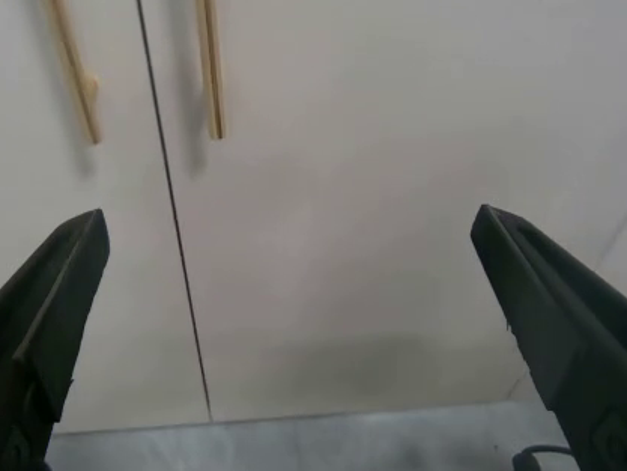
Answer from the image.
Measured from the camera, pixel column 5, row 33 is 10.3 in away.
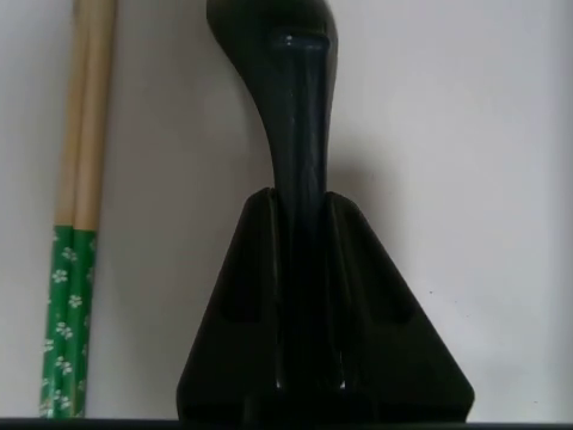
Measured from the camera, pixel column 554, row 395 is 6.3 in away.
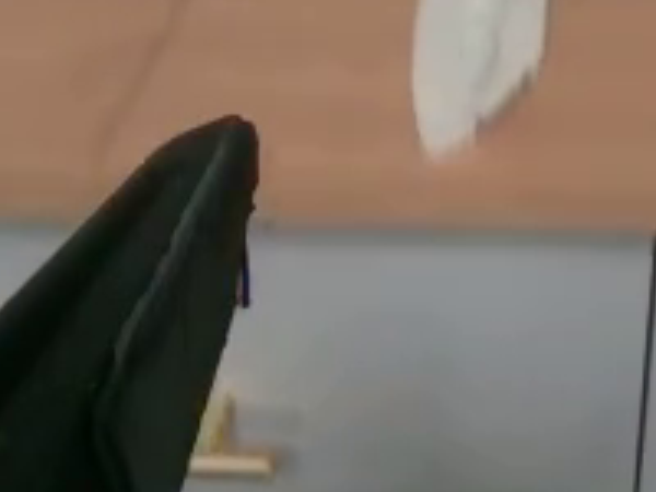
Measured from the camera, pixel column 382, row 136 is 12.9 in away.
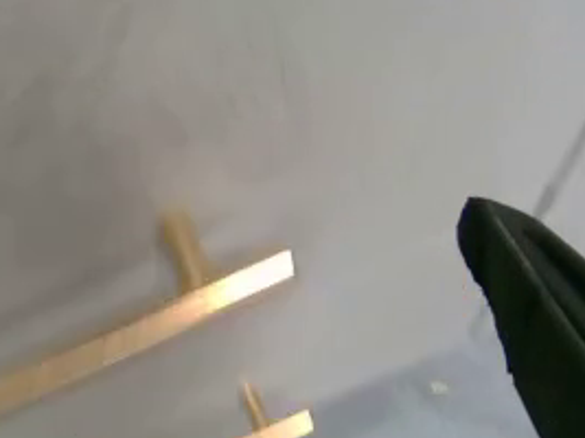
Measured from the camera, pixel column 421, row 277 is 17.1 in away.
